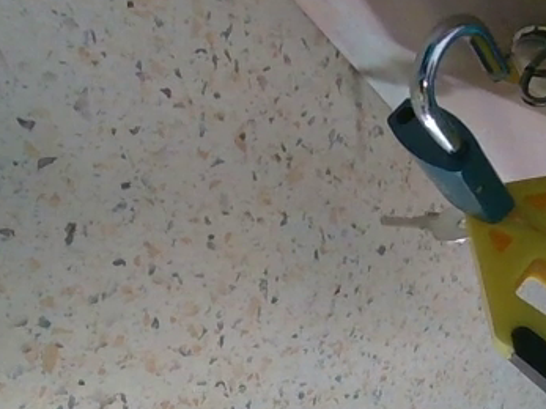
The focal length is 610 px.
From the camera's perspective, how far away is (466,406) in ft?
0.807

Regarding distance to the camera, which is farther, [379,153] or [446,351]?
[446,351]

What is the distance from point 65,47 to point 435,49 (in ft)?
0.217

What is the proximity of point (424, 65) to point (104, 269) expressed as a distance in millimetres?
73

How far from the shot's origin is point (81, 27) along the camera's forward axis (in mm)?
116

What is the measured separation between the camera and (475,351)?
24.7 cm

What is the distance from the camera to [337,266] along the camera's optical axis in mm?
177

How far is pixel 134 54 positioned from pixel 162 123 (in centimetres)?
1.5

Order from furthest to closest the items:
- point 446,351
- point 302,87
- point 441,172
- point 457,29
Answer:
point 446,351 > point 302,87 > point 441,172 > point 457,29

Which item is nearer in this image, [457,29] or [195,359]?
[457,29]

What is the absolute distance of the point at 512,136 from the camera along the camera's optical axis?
0.169 metres

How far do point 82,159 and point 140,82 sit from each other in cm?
2.0

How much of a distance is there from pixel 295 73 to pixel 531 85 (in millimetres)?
55

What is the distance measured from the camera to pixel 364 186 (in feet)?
0.596

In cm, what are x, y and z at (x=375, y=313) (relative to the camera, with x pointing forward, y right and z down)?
(19.3, 3.2, 3.5)

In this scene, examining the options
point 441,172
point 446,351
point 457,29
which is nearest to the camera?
point 457,29

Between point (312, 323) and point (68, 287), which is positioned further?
point (312, 323)

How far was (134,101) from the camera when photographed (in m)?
0.125

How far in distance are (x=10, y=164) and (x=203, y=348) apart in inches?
2.46

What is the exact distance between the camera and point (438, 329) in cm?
22.3

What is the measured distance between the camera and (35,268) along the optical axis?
0.372ft

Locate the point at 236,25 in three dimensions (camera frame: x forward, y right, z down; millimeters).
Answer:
(142, -8, -40)

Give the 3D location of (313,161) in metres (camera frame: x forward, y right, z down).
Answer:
(0.165, 0.011, -0.011)
